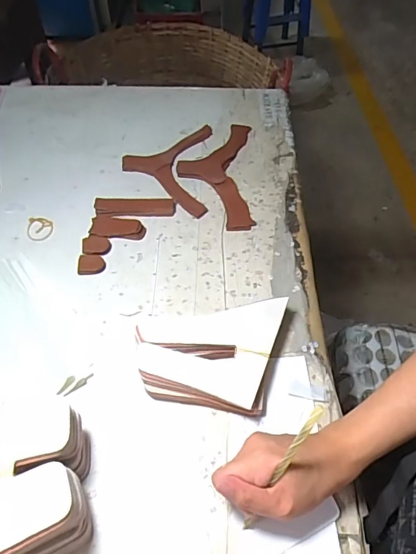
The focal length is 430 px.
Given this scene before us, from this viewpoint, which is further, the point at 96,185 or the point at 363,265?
the point at 363,265

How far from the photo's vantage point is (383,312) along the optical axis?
1.603 meters

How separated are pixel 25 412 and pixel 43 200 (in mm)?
352

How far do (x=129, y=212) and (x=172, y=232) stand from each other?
7.9 cm

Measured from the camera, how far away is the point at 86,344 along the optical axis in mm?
541

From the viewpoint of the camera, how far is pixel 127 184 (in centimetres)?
74.0

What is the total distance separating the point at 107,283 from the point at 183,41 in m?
1.496

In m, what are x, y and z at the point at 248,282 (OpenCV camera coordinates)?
(0.057, 0.007, 0.607)

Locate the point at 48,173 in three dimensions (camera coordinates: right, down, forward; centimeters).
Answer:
(-27.7, -18.0, 75.1)

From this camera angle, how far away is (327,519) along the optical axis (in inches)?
16.76

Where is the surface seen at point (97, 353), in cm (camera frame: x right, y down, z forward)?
(-13.8, 9.5, 53.5)

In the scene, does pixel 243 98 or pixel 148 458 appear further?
pixel 243 98

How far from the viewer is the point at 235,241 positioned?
25.84 inches

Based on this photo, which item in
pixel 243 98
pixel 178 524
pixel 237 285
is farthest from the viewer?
pixel 243 98

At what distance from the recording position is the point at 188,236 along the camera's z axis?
0.658 meters

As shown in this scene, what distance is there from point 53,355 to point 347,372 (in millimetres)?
530

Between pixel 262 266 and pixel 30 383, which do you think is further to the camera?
pixel 262 266

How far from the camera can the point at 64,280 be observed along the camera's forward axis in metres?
0.600

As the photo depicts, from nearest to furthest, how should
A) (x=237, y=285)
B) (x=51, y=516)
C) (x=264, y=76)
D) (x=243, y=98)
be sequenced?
(x=51, y=516)
(x=237, y=285)
(x=243, y=98)
(x=264, y=76)

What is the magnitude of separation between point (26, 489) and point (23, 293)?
0.277m

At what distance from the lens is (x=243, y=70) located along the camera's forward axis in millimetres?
1666

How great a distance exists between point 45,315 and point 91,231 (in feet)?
0.510

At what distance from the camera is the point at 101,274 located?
61.4 cm
